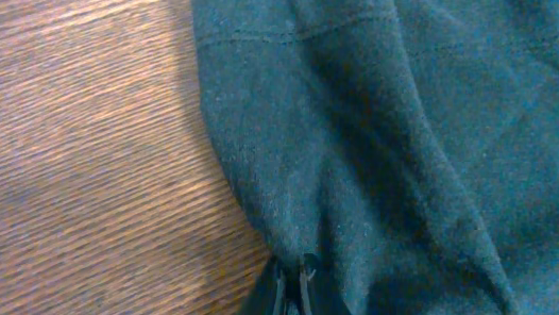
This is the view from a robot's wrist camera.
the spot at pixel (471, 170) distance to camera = 110 millimeters
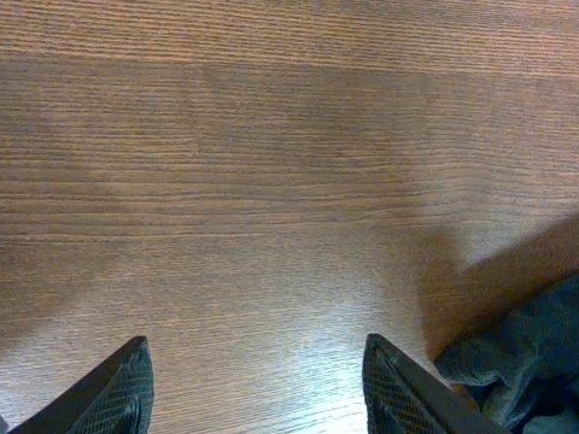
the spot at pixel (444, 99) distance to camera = 278 millimeters
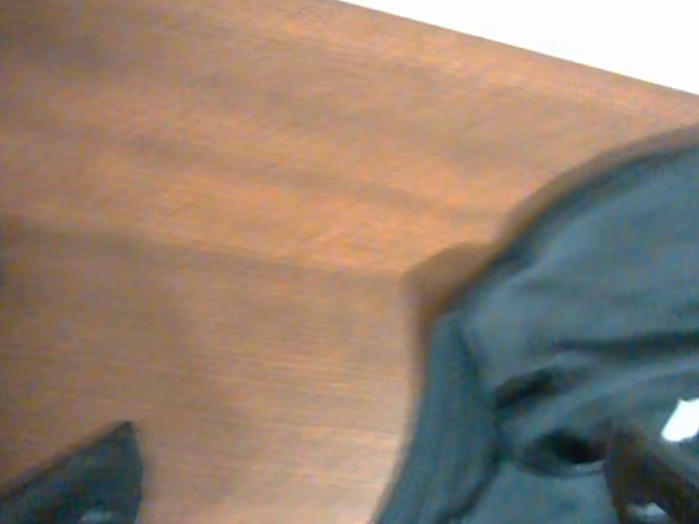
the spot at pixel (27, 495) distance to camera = 68 millimeters
